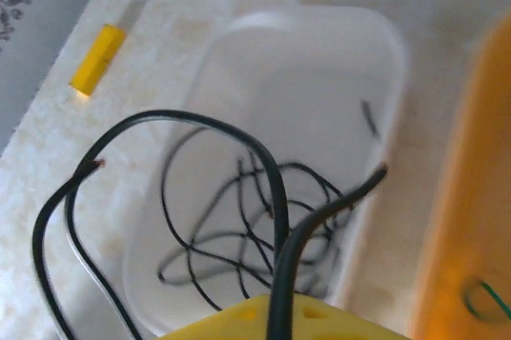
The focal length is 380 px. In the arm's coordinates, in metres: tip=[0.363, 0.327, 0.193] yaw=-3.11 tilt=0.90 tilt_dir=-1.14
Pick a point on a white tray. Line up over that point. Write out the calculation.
White tray: pixel (289, 73)
Where the gripper would land: (397, 310)
Error right in the picture ≈ -0.068 m
Error up in the picture ≈ 0.197 m
Picture right, in the arm's axes = (cos(yaw), sin(yaw)) = (cos(-3.11), sin(-3.11)) = (-1.000, -0.032)
Picture up, in the arm's axes = (-sin(yaw), cos(yaw)) = (0.032, -1.000)
Move = error right · picture right + error up · picture up = -0.068 · (-1.000, -0.032) + 0.197 · (0.032, -1.000) = (0.074, -0.195) m
Target = tip + move = (0.363, 0.327) + (0.074, -0.195) = (0.437, 0.132) m
Distance to move = √(0.074² + (-0.195)²) = 0.209 m
Lined up before the move (within 0.02 m)? 0.209 ≥ 0.02, so no
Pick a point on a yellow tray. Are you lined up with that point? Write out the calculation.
Yellow tray: pixel (507, 220)
Where the gripper would land: (397, 310)
Error right in the picture ≈ 0.073 m
Error up in the picture ≈ 0.051 m
Picture right, in the arm's axes = (cos(yaw), sin(yaw)) = (cos(-3.11), sin(-3.11)) = (-1.000, -0.032)
Picture up, in the arm's axes = (-sin(yaw), cos(yaw)) = (0.032, -1.000)
Move = error right · picture right + error up · picture up = 0.073 · (-1.000, -0.032) + 0.051 · (0.032, -1.000) = (-0.071, -0.053) m
Target = tip + move = (0.363, 0.327) + (-0.071, -0.053) = (0.292, 0.274) m
Distance to move = √((-0.071)² + (-0.053)²) = 0.089 m
Lined up (within 0.02 m)? 0.089 ≥ 0.02, so no
